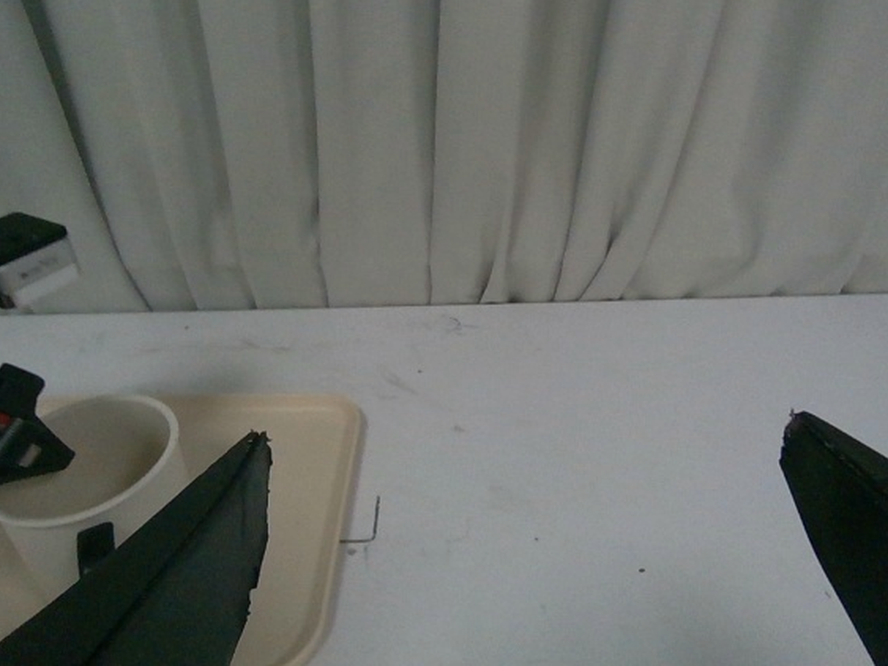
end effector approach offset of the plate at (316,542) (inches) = 7.1
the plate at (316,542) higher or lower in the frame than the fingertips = lower
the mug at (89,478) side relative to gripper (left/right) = left
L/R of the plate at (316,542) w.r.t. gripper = left
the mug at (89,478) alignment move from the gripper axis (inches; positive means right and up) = (-9.2, -8.8)
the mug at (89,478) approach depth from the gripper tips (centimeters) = 20.0
